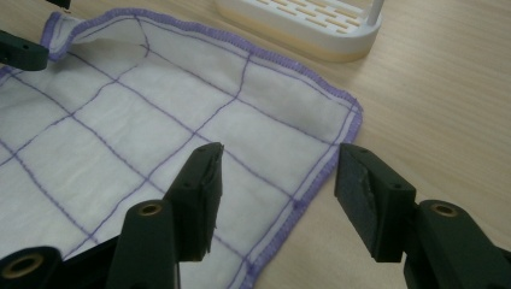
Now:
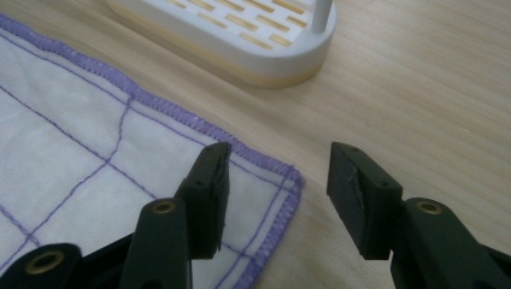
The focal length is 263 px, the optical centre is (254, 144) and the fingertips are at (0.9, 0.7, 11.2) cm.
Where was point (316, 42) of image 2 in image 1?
[370, 30]
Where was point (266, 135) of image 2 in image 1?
[339, 84]
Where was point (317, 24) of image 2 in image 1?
[371, 20]
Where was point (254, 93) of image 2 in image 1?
[326, 65]
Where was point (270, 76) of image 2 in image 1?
[339, 50]
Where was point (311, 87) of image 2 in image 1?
[364, 63]
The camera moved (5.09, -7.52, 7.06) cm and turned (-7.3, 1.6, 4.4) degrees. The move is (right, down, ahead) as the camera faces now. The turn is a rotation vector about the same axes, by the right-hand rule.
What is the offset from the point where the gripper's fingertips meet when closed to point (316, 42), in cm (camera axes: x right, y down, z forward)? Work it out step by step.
Match in image 1: (370, 30)
Lens distortion: small
Without the rotation = (370, 30) rotated by (7.3, -1.6, -4.4) degrees = (358, -20)
Disparity in y = -20 - 42 = -62 px
Pixels from centre = -20 - 144 = -164 px
Depth = (focal length × move down - pixels from centre × move ahead) / disparity = (263 × (-7.52) - (-164) × 7.06) / (-62) = (-1977.76 - (-1157.84)) / (-62) = -819.92 / (-62) = 13.2 cm
Right of the camera = (x - centre x) × depth / focal length = (316 - 254) × 13.2 / 263 = 3.1 cm
Down from the camera = (y - centre y) × depth / focal length = (42 - 144) × 13.2 / 263 = -5.1 cm
Offset = (right, down, depth) - fingertips = (3.1, -5.1, 13.2) - (0.9, 0.7, 11.2) = (2.2, -5.8, 2.0) cm
Would closing now pinch that exact spot? no
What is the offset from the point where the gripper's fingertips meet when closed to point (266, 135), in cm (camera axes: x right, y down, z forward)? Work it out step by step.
Match in image 1: (339, 84)
Lens distortion: small
Without the rotation = (339, 84) rotated by (7.3, -1.6, -4.4) degrees = (328, 42)
Disparity in y = 42 - 135 = -93 px
Pixels from centre = 42 - 144 = -102 px
Depth = (focal length × move down - pixels from centre × move ahead) / disparity = (263 × (-7.52) - (-102) × 7.06) / (-93) = (-1977.76 - (-720.12)) / (-93) = -1257.64 / (-93) = 13.5 cm
Right of the camera = (x - centre x) × depth / focal length = (266 - 254) × 13.5 / 263 = 0.6 cm
Down from the camera = (y - centre y) × depth / focal length = (135 - 144) × 13.5 / 263 = -0.5 cm
Offset = (right, down, depth) - fingertips = (0.6, -0.5, 13.5) - (0.9, 0.7, 11.2) = (-0.3, -1.2, 2.3) cm
Would closing now pinch that exact spot? no
